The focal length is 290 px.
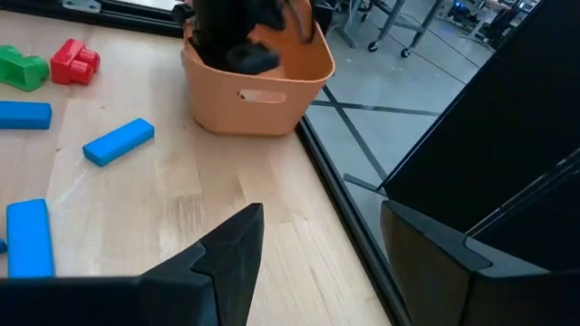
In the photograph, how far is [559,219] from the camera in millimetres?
942

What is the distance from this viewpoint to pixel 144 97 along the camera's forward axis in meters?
0.408

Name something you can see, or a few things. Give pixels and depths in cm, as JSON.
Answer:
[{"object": "orange bin", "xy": [259, 77], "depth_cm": 33.0}]

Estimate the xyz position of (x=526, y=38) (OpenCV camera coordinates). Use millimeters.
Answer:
(835, -448, 1036)

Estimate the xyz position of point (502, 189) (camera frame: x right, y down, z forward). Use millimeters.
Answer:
(786, 96, 1089)

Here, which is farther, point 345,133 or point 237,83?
point 345,133

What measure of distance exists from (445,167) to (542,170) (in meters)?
0.401

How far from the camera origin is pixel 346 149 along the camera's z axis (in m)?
1.915

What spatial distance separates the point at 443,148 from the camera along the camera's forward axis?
136.1 centimetres

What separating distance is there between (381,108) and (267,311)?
2.436 meters

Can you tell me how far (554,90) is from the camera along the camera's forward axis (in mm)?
953

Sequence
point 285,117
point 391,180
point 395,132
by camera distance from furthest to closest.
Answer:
point 395,132, point 391,180, point 285,117

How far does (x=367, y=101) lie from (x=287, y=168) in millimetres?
2241

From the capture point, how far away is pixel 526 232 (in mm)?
1022

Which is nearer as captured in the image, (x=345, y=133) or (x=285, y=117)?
(x=285, y=117)

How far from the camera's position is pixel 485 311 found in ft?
0.176

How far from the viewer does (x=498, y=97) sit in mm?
1123

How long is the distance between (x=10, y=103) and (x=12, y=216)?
0.148 metres
